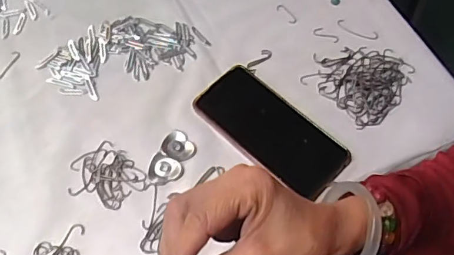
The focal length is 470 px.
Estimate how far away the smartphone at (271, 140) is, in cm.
50.8
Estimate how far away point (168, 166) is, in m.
0.487
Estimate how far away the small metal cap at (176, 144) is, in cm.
50.3
